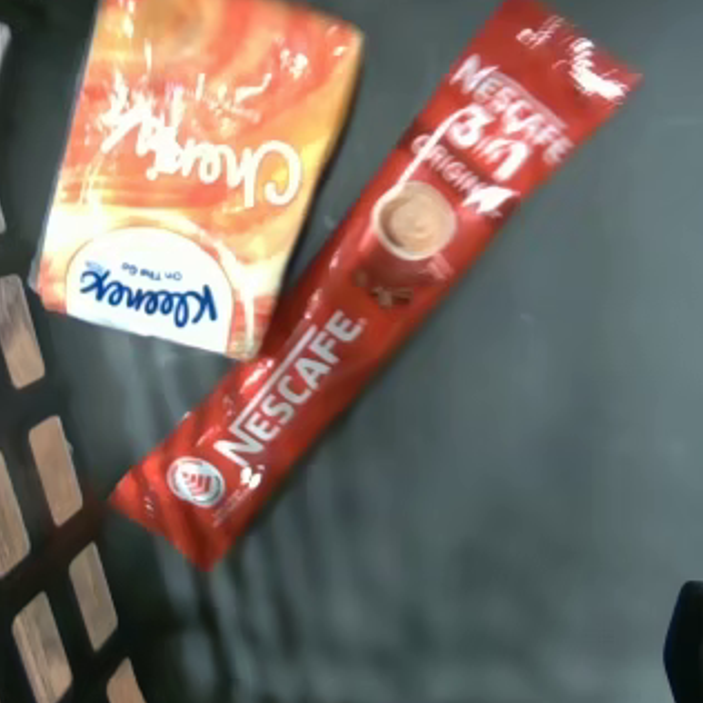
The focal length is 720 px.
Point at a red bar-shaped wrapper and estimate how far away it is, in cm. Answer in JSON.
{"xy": [532, 90], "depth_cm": 15.5}
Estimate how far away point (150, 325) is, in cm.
15.8
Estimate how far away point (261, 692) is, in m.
0.21
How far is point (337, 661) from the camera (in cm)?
20.8
